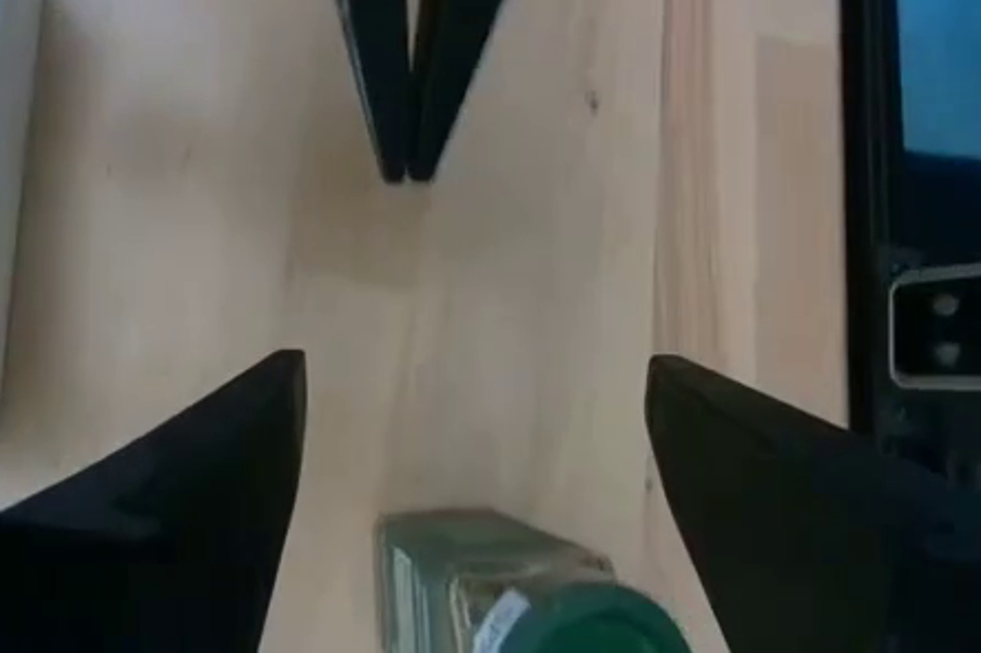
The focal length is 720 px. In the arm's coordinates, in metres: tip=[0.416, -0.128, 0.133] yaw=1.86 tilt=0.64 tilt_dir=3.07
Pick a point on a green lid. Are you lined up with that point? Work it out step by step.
Green lid: pixel (592, 618)
Spot straight below the gripper: (322, 417)
Offset right in the picture: about 0.035 m
Offset up in the picture: about -0.041 m
Picture right, in the arm's axes = (cos(yaw), sin(yaw)) = (cos(1.86), sin(1.86)) = (-0.285, 0.958)
Picture up, in the arm's axes = (-sin(yaw), cos(yaw)) = (-0.958, -0.285)
Move = offset right * picture right + offset up * picture up = 0.035 * (-0.285, 0.958) + (-0.041) * (-0.958, -0.285) = (0.029, 0.045) m
Target = tip + move = (0.416, -0.128) + (0.029, 0.045) = (0.445, -0.083) m
Length of the move = sqrt(0.029^2 + 0.045^2) = 0.054 m
Lined up (within 0.02 m)? 0.054 >= 0.02, so no
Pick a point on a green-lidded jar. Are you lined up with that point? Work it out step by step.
Green-lidded jar: pixel (492, 587)
Spot straight below the gripper: (322, 417)
Offset right in the picture: about 0.021 m
Offset up in the picture: about -0.037 m
Picture right, in the arm's axes = (cos(yaw), sin(yaw)) = (cos(1.86), sin(1.86)) = (-0.285, 0.958)
Picture up, in the arm's axes = (-sin(yaw), cos(yaw)) = (-0.958, -0.285)
Move = offset right * picture right + offset up * picture up = 0.021 * (-0.285, 0.958) + (-0.037) * (-0.958, -0.285) = (0.029, 0.031) m
Target = tip + move = (0.416, -0.128) + (0.029, 0.031) = (0.445, -0.097) m
Length of the move = sqrt(0.029^2 + 0.031^2) = 0.042 m
Lined up (within 0.02 m)? 0.042 >= 0.02, so no
